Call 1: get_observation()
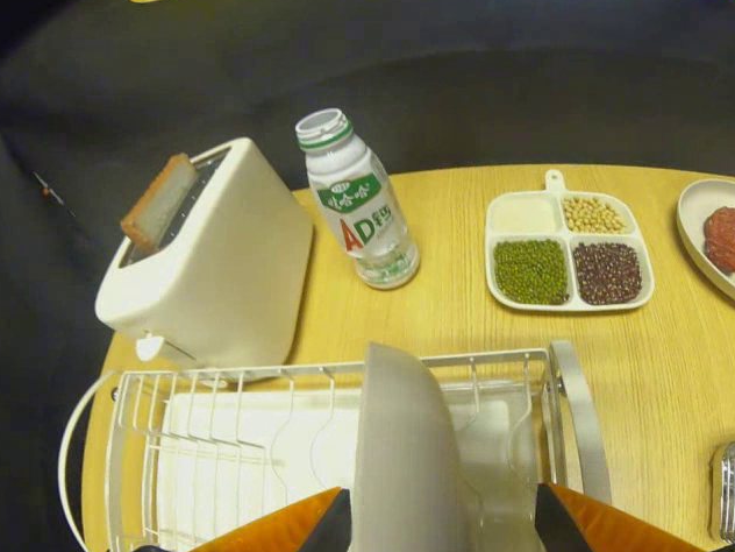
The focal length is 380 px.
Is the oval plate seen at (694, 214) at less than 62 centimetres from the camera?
Yes.
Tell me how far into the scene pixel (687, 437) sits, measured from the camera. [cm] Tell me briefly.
Somewhere near 18.9 centimetres.
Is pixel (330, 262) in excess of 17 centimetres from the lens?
Yes.
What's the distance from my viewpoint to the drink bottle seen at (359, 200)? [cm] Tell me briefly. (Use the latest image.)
The depth is 27.8 centimetres.
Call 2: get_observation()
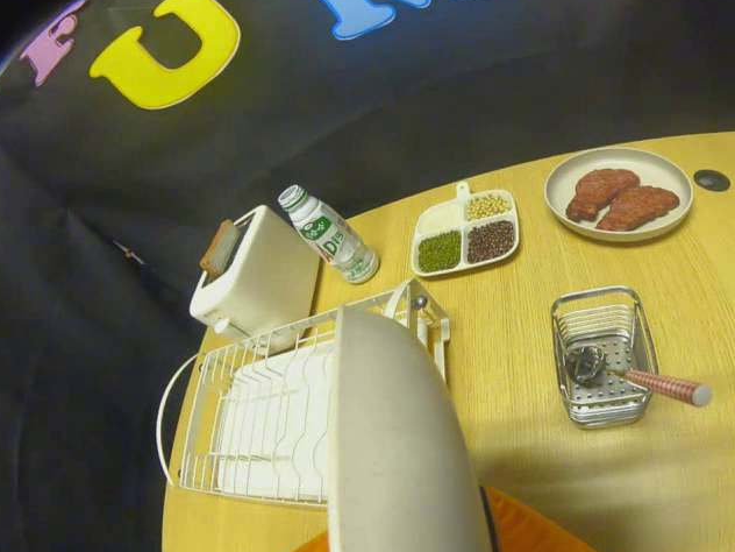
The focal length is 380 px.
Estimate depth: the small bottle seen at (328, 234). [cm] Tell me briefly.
It's 52.7 centimetres away.
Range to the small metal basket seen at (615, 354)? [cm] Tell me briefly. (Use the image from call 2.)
The depth is 28.4 centimetres.
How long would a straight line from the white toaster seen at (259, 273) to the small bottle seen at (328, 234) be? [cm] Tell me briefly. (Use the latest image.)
Approximately 11.7 centimetres.
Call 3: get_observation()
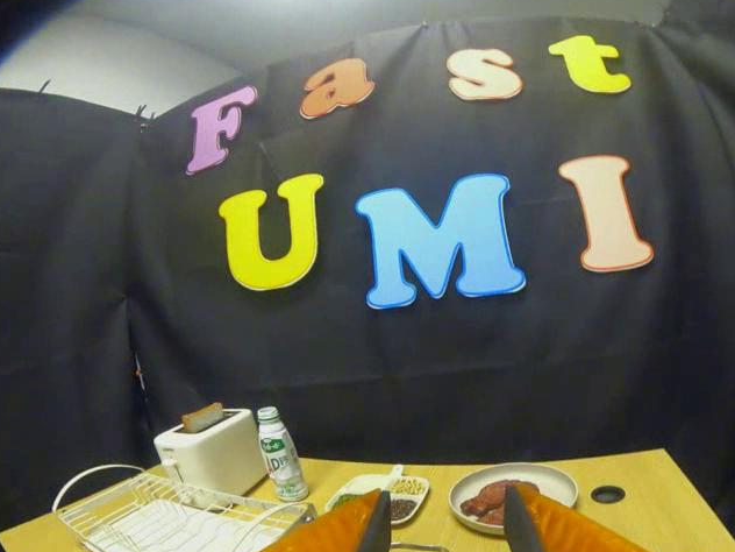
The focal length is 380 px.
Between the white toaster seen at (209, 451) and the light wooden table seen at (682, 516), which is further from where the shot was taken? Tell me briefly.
Probably the white toaster.
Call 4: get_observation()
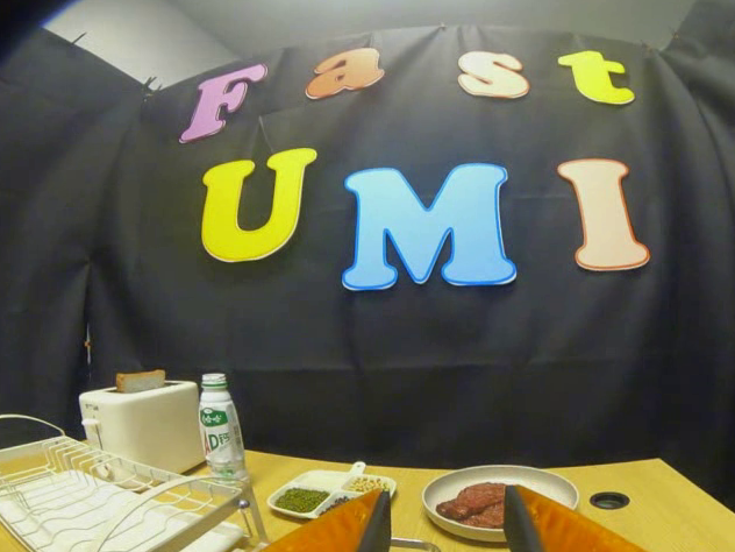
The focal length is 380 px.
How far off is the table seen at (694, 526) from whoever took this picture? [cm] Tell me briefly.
Roughly 20.0 centimetres from the viewpoint.
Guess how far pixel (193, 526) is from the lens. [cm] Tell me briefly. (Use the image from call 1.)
Close to 26.3 centimetres.
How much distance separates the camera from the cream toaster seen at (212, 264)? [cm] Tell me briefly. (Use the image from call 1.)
Approximately 26.6 centimetres.
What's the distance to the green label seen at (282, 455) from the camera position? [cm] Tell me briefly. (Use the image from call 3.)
The camera is 56.8 centimetres from the green label seen at (282, 455).
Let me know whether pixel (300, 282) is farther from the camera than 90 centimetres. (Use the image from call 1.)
No.
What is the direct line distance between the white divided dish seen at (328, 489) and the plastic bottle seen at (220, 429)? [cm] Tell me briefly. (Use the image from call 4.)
It's about 18.1 centimetres.
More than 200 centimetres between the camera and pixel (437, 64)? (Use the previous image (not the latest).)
No.
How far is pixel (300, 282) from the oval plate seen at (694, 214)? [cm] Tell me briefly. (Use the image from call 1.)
About 43.5 centimetres apart.
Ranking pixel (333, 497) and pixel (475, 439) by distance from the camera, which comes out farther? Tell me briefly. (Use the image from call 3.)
Pixel (475, 439) sits farther back.
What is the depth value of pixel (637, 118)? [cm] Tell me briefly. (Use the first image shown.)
The depth is 34.0 centimetres.
